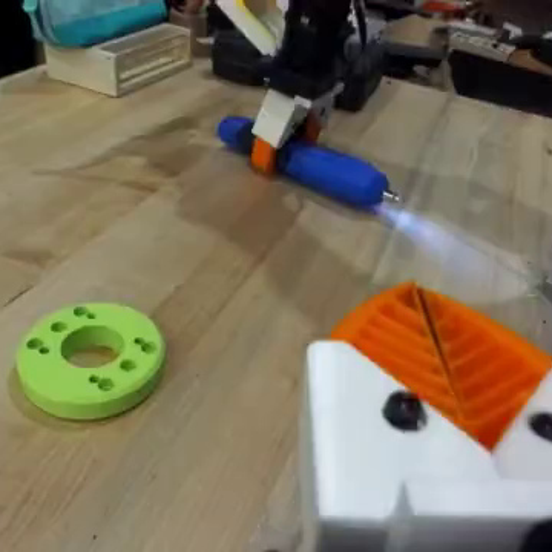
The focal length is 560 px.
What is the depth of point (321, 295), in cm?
45.7
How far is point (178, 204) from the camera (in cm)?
53.8
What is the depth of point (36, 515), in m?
0.284
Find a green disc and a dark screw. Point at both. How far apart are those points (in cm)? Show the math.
Green disc: at (83, 393), depth ≈ 32.3 cm
Dark screw: at (402, 407), depth ≈ 10.9 cm
Difference across the image ≈ 14.3 cm
Depth difference = 32.3 - 10.9 = 21.4 cm
Straight-line distance = sqrt(difference across the image^2 + depth difference^2) = sqrt(14.3^2 + 21.4^2) = 25.7 cm
